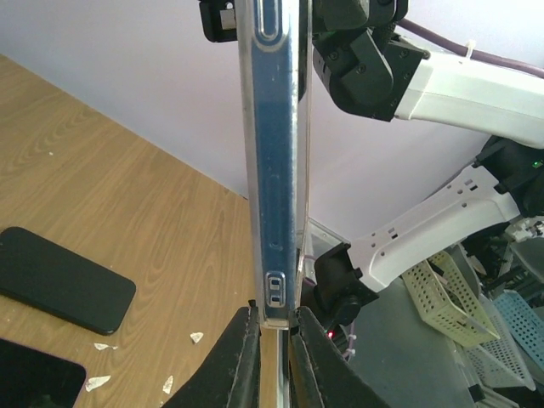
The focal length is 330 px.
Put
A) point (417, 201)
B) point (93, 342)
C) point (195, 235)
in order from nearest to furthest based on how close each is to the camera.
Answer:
1. point (93, 342)
2. point (195, 235)
3. point (417, 201)

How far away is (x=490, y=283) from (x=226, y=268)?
3373 millimetres

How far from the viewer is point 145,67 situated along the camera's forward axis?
596mm

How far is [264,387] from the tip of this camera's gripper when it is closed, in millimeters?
371

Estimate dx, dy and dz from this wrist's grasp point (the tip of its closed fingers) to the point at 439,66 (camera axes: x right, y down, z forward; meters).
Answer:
(0.133, -0.145, 0.166)

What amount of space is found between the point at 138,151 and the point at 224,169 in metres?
0.191

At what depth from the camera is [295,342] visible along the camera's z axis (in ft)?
0.236

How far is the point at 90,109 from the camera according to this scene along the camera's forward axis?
57.6cm

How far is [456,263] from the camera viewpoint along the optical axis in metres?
0.992

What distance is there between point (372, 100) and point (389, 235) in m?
0.226

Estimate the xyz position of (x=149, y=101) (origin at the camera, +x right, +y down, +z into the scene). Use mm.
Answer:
(-231, -202, 631)

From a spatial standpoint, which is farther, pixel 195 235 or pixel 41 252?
pixel 195 235

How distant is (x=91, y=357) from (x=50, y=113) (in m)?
0.385

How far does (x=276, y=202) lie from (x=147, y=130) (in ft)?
2.173

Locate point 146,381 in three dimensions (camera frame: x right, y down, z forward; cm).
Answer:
(-12.6, 17.6, 33.5)

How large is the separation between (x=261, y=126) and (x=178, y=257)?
0.438 meters

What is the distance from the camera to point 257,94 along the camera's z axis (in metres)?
0.061

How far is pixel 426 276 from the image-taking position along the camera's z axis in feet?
2.693

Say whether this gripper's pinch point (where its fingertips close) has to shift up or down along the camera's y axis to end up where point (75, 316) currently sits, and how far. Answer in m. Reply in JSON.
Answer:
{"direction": "down", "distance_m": 0.074}

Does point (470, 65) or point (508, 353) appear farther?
point (508, 353)

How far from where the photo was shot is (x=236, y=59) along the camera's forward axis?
23.16 inches

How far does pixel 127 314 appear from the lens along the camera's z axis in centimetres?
37.0

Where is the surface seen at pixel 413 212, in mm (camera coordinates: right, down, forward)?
(180, 6, 420)

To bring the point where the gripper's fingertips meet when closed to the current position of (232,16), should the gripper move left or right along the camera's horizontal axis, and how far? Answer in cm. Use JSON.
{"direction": "left", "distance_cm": 2.0}

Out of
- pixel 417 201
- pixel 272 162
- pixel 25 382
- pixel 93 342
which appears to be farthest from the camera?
pixel 417 201

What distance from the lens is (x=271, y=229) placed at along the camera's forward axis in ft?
0.243
